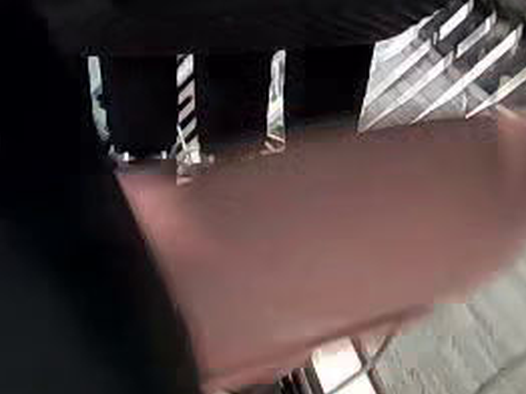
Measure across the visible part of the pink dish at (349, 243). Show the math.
Actual span ≈ 2.8 cm
Edges: (325, 135), (369, 331)
Span in pixels = √((369 − 325)² + (331 − 135)²) = 201 px
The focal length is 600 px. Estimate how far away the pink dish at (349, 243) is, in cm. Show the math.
Depth = focal length × actual span / span in pixels = 600 × 2.8 / 201 = 8.4 cm
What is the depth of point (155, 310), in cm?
6.2
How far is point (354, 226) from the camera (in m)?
0.080
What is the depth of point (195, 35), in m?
0.068
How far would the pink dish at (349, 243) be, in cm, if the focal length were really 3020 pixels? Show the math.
Depth = focal length × actual span / span in pixels = 3020 × 2.8 / 201 = 42.1 cm
